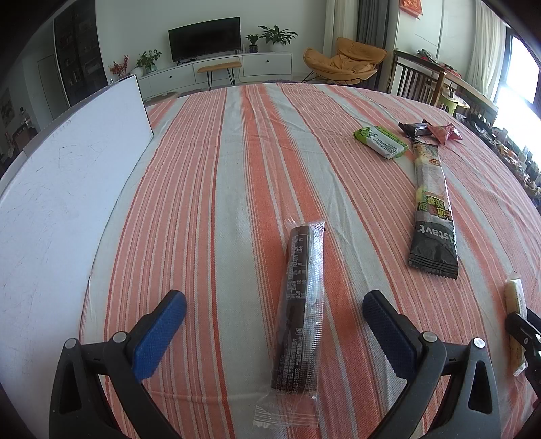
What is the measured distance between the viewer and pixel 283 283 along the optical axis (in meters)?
0.111

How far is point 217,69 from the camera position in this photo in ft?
5.680

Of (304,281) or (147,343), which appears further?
(304,281)

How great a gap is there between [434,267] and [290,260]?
107mm

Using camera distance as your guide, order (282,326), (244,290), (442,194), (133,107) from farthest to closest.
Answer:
1. (133,107)
2. (442,194)
3. (244,290)
4. (282,326)

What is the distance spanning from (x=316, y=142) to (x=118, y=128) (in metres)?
0.220

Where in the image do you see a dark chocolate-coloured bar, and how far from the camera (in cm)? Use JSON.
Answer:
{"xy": [300, 304], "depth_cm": 9.7}

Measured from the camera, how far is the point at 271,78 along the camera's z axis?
206.1 centimetres

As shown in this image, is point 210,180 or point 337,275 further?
point 210,180

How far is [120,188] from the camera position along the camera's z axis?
0.173m

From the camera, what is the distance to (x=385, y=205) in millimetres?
158

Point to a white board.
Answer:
[68, 188]

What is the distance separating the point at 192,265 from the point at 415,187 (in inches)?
8.43

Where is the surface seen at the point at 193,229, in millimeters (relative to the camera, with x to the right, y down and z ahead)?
(-58, -2, 145)

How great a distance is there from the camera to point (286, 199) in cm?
16.1

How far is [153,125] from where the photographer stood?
270mm

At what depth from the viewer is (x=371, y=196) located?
16.4 centimetres

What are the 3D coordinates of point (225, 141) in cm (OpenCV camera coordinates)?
(-5.3, -10.2, 21.6)

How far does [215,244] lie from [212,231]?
0.012m
